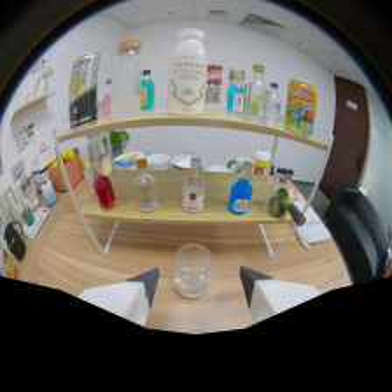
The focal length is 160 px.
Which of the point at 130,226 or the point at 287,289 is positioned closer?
the point at 287,289

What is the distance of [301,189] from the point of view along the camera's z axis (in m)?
2.273

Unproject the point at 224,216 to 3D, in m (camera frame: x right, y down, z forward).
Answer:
(0.053, 0.035, 0.279)

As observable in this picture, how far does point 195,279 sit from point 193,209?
121 millimetres

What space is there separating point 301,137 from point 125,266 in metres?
0.460

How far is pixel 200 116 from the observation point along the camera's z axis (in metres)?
0.178

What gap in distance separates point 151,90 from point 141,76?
0.093m

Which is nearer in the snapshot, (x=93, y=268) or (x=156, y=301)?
(x=156, y=301)

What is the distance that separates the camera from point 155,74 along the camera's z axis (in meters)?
1.385

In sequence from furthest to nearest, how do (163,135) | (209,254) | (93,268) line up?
(163,135)
(93,268)
(209,254)

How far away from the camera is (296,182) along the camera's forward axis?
2378 millimetres

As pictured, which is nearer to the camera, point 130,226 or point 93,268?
point 93,268

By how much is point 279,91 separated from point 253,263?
2236 mm

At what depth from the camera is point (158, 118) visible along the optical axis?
0.165 metres

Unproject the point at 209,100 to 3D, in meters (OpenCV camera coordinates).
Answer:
(0.163, -1.211, 1.639)

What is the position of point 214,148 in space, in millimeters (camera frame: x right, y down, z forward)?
(251, -678, 2022)

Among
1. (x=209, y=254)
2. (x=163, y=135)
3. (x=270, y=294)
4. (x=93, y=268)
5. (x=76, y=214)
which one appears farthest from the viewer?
(x=163, y=135)

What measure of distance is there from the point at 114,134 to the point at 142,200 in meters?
1.295

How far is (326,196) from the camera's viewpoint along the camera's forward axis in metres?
2.112

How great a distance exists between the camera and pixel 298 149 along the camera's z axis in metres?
2.011

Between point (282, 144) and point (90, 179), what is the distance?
2.409m

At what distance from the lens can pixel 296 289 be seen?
0.211 ft

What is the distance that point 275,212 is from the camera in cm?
27.1
